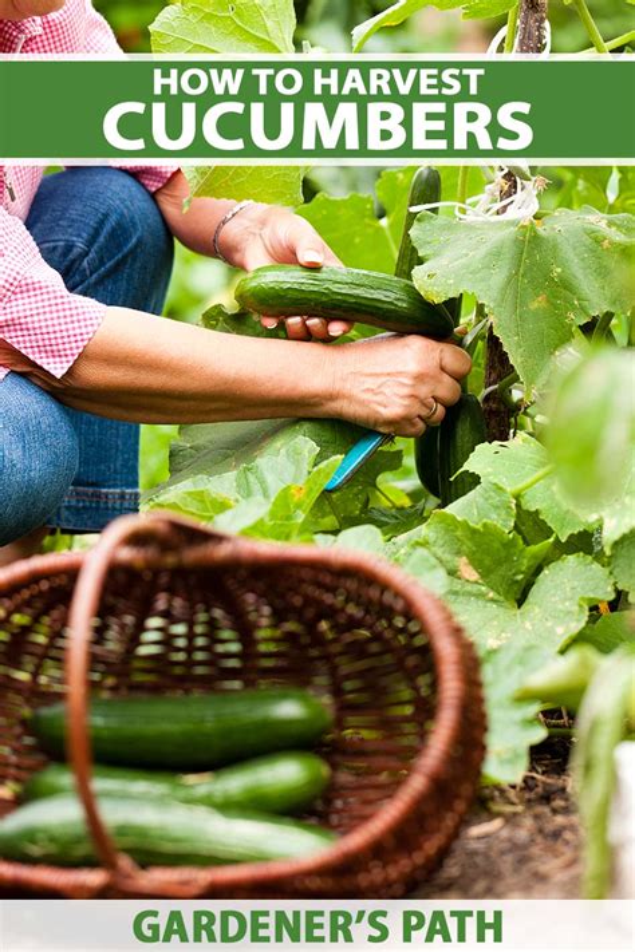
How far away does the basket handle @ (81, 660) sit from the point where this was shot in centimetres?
120
